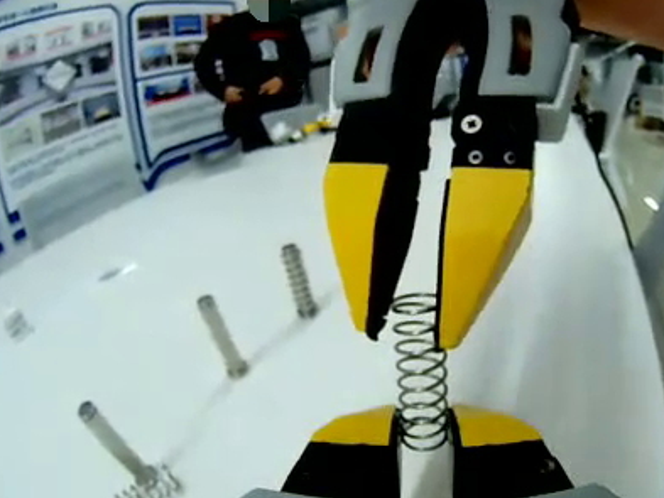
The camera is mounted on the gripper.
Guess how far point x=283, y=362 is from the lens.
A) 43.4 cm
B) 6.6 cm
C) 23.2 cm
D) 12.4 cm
C) 23.2 cm
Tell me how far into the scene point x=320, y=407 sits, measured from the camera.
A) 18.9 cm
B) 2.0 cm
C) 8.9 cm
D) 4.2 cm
A) 18.9 cm
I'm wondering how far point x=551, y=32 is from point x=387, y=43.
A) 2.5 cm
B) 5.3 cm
B) 5.3 cm
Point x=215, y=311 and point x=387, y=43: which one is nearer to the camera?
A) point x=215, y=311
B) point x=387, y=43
B) point x=387, y=43
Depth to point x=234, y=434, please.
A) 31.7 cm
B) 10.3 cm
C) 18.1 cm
C) 18.1 cm
